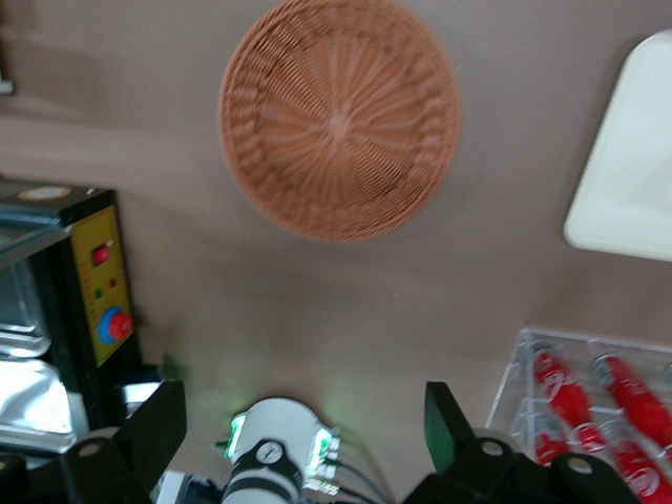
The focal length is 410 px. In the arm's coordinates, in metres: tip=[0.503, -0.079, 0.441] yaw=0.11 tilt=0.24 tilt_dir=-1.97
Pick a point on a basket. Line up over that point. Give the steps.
Basket: at (340, 116)
Where the gripper would land: (364, 180)
Gap right in the picture ≈ -0.032 m
Gap up in the picture ≈ 0.083 m
Picture right, in the arm's axes = (cos(yaw), sin(yaw)) = (cos(0.11), sin(0.11)) = (0.994, 0.110)
Picture up, in the arm's axes = (-sin(yaw), cos(yaw)) = (-0.110, 0.994)
Move = gap right × picture right + gap up × picture up = -0.032 × (0.994, 0.110) + 0.083 × (-0.110, 0.994) = (-0.041, 0.079) m
New position = tip + move = (0.503, -0.079) + (-0.041, 0.079) = (0.462, 0.000) m
Length of the move = √((-0.041)² + 0.079²) = 0.089 m
Lined up before moving (within 0.02 m)? 0.089 ≥ 0.02, so no
